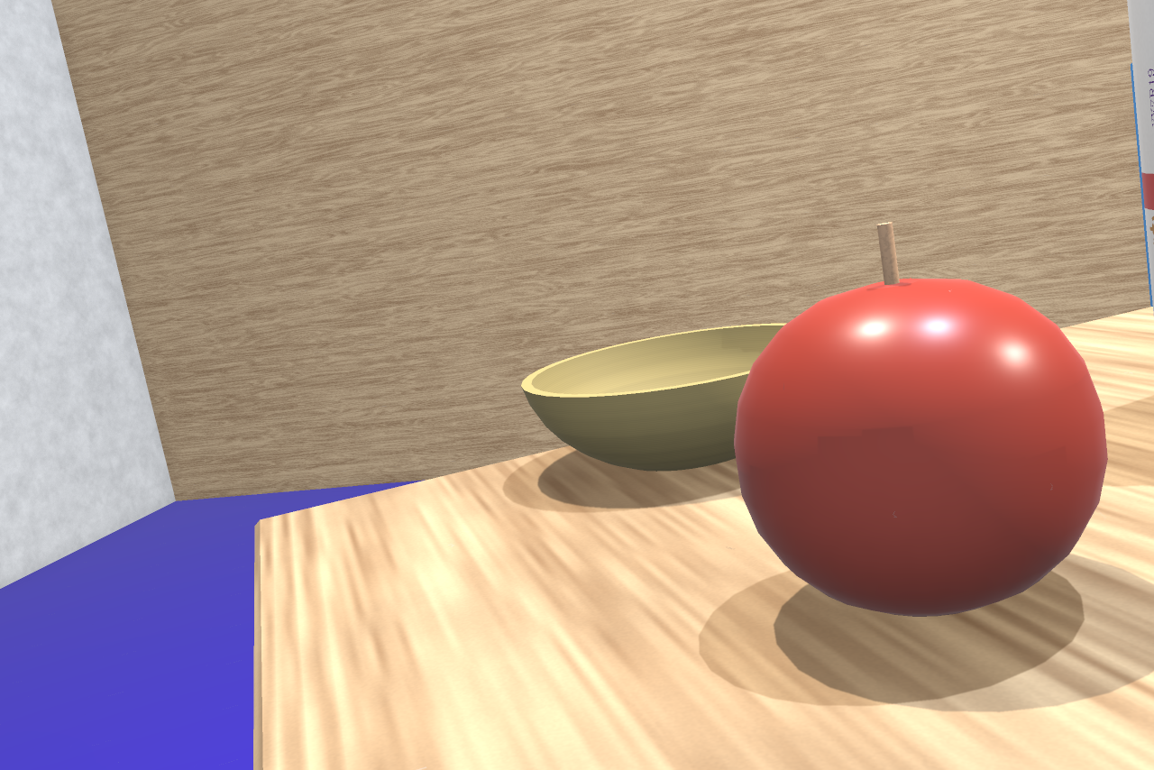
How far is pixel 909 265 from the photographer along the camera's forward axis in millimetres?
3299

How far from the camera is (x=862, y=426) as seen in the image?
16.9 centimetres

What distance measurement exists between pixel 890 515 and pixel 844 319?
0.107 feet

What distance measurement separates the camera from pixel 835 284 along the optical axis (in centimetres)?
337.8

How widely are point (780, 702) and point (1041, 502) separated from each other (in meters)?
0.049

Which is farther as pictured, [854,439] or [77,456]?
[77,456]

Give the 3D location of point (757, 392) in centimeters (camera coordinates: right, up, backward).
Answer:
(3.0, -0.1, -18.8)

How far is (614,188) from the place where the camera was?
11.564 ft

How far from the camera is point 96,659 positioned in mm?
2767

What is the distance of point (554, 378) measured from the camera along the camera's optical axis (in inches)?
13.58

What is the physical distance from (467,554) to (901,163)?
3194 mm

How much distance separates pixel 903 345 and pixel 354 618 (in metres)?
0.131

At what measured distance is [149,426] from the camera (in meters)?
4.256

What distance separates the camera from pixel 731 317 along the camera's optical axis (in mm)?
3500

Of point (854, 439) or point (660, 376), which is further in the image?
point (660, 376)

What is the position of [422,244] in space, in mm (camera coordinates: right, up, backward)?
(-517, 468, -3776)

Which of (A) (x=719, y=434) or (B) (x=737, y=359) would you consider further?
(B) (x=737, y=359)
